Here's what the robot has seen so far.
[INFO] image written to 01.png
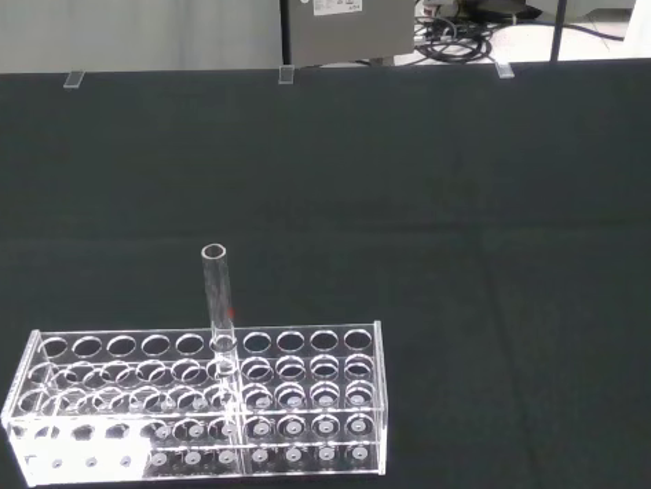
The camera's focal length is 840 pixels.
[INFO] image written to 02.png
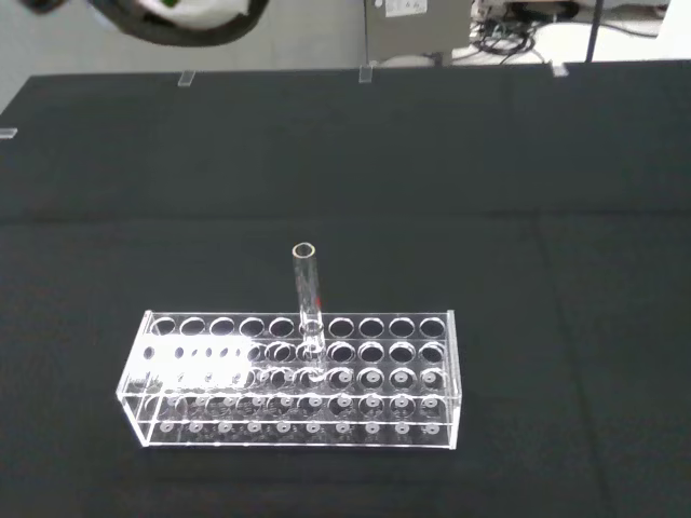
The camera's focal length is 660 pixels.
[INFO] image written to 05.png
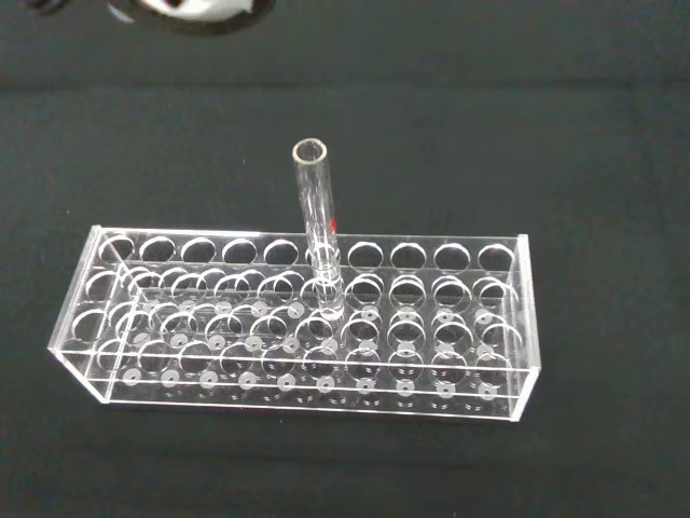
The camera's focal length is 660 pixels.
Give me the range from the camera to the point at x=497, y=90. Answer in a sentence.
From the look of it, the point at x=497, y=90 is 21.1 inches from the camera.
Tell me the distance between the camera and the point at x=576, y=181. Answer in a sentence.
The point at x=576, y=181 lies at roughly 18.8 inches from the camera.
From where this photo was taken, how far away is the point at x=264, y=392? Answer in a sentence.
The camera sees the point at x=264, y=392 at a depth of 15.6 inches.
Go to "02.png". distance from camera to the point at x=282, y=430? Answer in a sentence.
Relative to the camera, the point at x=282, y=430 sits at a depth of 20.8 inches.
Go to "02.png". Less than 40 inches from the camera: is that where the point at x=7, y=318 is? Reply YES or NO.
YES
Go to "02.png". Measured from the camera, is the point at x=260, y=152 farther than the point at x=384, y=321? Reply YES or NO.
YES
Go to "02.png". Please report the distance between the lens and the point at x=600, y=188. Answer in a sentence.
The distance between the camera and the point at x=600, y=188 comes out to 29.3 inches.
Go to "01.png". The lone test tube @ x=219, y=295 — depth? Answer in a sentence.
The lone test tube @ x=219, y=295 sits 22.1 inches from the camera.
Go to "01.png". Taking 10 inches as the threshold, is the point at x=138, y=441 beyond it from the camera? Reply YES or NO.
YES
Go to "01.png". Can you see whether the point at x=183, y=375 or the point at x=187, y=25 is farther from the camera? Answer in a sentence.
Checking the point at x=183, y=375 against the point at x=187, y=25, the farther from the camera turns out to be the point at x=187, y=25.
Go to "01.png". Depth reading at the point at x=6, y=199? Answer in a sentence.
The distance from the camera to the point at x=6, y=199 is 33.6 inches.
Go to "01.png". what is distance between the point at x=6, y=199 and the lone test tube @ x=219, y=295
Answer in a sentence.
The straight-line distance between the point at x=6, y=199 and the lone test tube @ x=219, y=295 is 15.4 inches.
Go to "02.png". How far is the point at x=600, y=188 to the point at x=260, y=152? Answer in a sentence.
As the crow flies, the point at x=600, y=188 to the point at x=260, y=152 is 15.9 inches.
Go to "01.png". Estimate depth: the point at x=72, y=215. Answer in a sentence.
The camera sees the point at x=72, y=215 at a depth of 32.8 inches.
